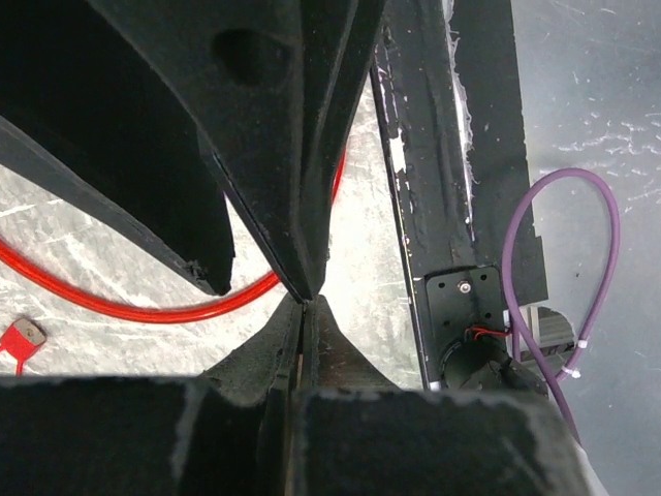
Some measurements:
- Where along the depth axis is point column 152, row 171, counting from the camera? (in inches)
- About 3.5in
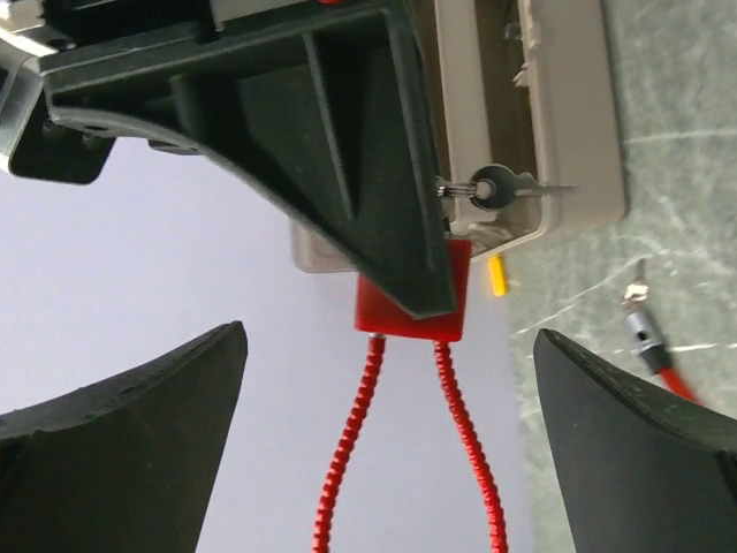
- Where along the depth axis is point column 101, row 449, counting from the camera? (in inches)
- About 3.3in
